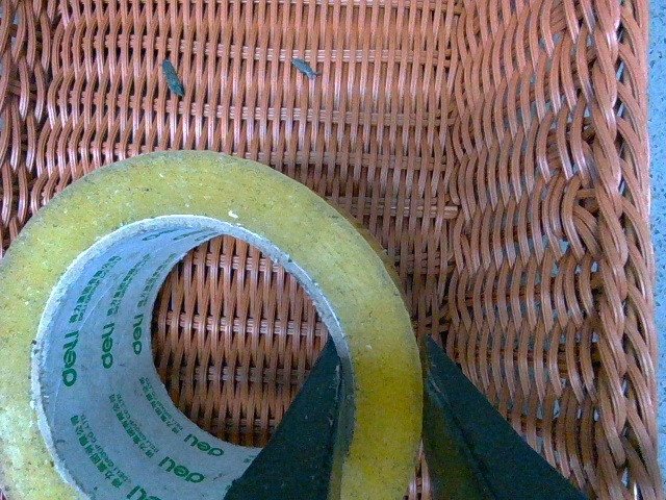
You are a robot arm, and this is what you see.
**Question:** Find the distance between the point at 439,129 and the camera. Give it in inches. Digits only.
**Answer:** 7

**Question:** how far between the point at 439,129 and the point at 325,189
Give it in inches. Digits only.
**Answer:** 2

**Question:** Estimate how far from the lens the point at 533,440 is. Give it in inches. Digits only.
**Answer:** 5

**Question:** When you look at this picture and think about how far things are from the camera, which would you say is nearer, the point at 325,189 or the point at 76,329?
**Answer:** point at 76,329

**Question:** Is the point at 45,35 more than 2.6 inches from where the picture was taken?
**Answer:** yes

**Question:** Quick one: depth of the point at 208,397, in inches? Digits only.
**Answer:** 6

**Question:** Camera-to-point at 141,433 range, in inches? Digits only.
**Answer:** 5

